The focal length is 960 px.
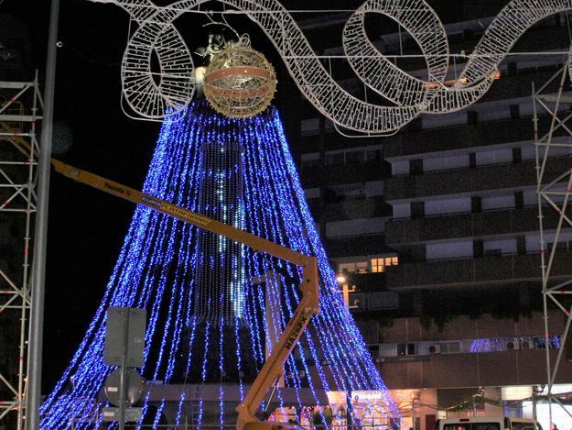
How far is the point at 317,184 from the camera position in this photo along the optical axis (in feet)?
236

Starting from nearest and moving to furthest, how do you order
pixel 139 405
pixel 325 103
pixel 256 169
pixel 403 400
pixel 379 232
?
pixel 325 103 < pixel 256 169 < pixel 139 405 < pixel 403 400 < pixel 379 232

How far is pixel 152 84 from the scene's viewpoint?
15309 millimetres

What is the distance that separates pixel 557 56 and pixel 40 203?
52.0m

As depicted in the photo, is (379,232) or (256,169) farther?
(379,232)

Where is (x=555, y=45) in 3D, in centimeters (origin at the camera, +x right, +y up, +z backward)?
(1687, 1062, -5982)

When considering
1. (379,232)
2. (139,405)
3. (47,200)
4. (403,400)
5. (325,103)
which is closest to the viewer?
(47,200)

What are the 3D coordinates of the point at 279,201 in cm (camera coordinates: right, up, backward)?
(-22, 47, -3257)

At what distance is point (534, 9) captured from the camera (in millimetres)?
15179

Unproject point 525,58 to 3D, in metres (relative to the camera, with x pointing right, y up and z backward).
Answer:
(14.98, 9.78, -59.61)

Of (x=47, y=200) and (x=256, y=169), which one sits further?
(x=256, y=169)

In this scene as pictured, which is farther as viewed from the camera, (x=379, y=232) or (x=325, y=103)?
(x=379, y=232)

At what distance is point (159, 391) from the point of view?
45386 millimetres

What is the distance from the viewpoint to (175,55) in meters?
15.4

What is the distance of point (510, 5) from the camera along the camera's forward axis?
15.2 m

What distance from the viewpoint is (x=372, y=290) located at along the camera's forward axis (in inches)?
2652

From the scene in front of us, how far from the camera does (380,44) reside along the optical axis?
6701cm

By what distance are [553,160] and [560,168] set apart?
0.61 metres

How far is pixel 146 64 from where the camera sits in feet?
50.7

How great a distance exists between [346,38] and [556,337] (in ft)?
131

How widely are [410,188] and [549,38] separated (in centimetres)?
1284

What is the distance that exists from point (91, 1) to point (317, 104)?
151 inches

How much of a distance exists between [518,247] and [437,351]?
8573 mm
